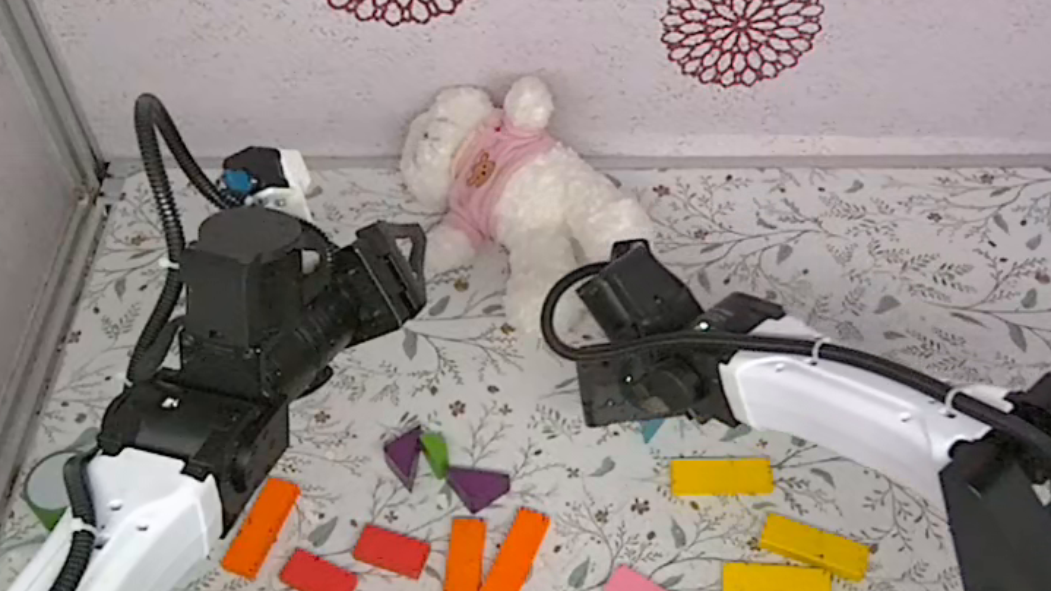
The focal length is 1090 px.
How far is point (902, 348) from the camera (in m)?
1.081
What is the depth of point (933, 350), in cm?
107.5
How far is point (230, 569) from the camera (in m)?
0.929
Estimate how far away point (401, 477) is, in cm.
98.2
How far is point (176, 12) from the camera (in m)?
1.117
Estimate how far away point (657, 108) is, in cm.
123.4
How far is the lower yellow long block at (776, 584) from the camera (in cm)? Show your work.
Edge pixels: (721, 579), (832, 589)
Actual size ≈ 9.3 cm
Size in the image = sqrt((832 - 721)^2 + (589 - 579)^2) = 111 px
Distance = focal length * actual size / size in the image = 1090 * 9.3 / 111 = 91.3 cm
